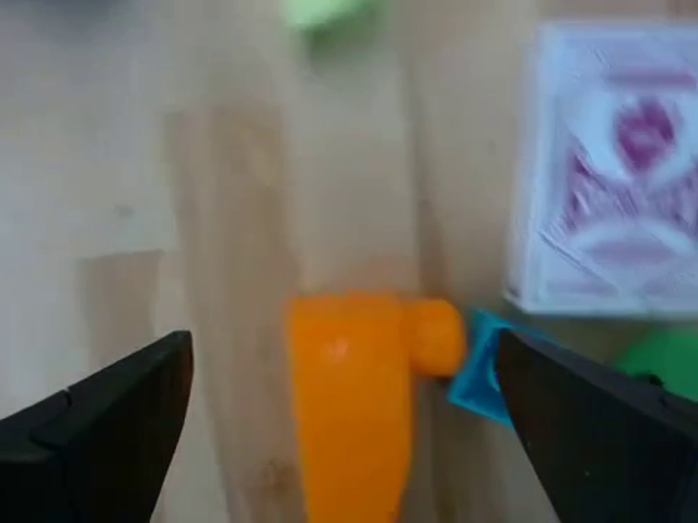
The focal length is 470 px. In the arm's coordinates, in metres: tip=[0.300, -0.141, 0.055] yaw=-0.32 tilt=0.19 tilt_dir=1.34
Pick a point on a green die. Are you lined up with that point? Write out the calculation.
Green die: at (694, 369)
Going straight down, the gripper lands at: (339, 302)
Error right in the picture ~ 0.108 m
Error up in the picture ~ -0.018 m
Picture right, in the arm's axes = (cos(yaw), sin(yaw)) = (cos(-0.32), sin(-0.32)) = (0.949, -0.315)
Picture up, in the arm's axes = (-sin(yaw), cos(yaw)) = (0.315, 0.949)
Move = error right * picture right + error up * picture up = 0.108 * (0.949, -0.315) + (-0.018) * (0.315, 0.949) = (0.097, -0.051) m
Target = tip + move = (0.300, -0.141) + (0.097, -0.051) = (0.397, -0.192) m
Length of the move = sqrt(0.097**2 + (-0.051)**2) = 0.110 m
Lined up (within 0.02 m)? 0.110 >= 0.02, so no
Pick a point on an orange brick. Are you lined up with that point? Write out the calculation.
Orange brick: at (354, 392)
Going straight down, the gripper lands at: (339, 302)
Error right in the picture ~ 0.005 m
Error up in the picture ~ -0.028 m
Picture right, in the arm's axes = (cos(yaw), sin(yaw)) = (cos(-0.32), sin(-0.32)) = (0.949, -0.315)
Picture up, in the arm's axes = (-sin(yaw), cos(yaw)) = (0.315, 0.949)
Move = error right * picture right + error up * picture up = 0.005 * (0.949, -0.315) + (-0.028) * (0.315, 0.949) = (-0.004, -0.028) m
Target = tip + move = (0.300, -0.141) + (-0.004, -0.028) = (0.296, -0.169) m
Length of the move = sqrt((-0.004)**2 + (-0.028)**2) = 0.028 m
Lined up (within 0.02 m)? 0.028 >= 0.02, so no
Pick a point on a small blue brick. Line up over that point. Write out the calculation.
Small blue brick: at (474, 369)
Going straight down, the gripper lands at: (339, 302)
Error right in the picture ~ 0.046 m
Error up in the picture ~ -0.024 m
Picture right, in the arm's axes = (cos(yaw), sin(yaw)) = (cos(-0.32), sin(-0.32)) = (0.949, -0.315)
Picture up, in the arm's axes = (-sin(yaw), cos(yaw)) = (0.315, 0.949)
Move = error right * picture right + error up * picture up = 0.046 * (0.949, -0.315) + (-0.024) * (0.315, 0.949) = (0.036, -0.037) m
Target = tip + move = (0.300, -0.141) + (0.036, -0.037) = (0.336, -0.178) m
Length of the move = sqrt(0.036**2 + (-0.037)**2) = 0.052 m
Lined up before the move (within 0.02 m)? 0.052 >= 0.02, so no
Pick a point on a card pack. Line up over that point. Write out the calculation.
Card pack: at (628, 183)
Going straight down, the gripper lands at: (339, 302)
Error right in the picture ~ 0.093 m
Error up in the picture ~ 0.038 m
Picture right, in the arm's axes = (cos(yaw), sin(yaw)) = (cos(-0.32), sin(-0.32)) = (0.949, -0.315)
Picture up, in the arm's axes = (-sin(yaw), cos(yaw)) = (0.315, 0.949)
Move = error right * picture right + error up * picture up = 0.093 * (0.949, -0.315) + 0.038 * (0.315, 0.949) = (0.100, 0.007) m
Target = tip + move = (0.300, -0.141) + (0.100, 0.007) = (0.400, -0.134) m
Length of the move = sqrt(0.100**2 + 0.007**2) = 0.100 m
Lined up before the move (within 0.02 m)? 0.100 >= 0.02, so no
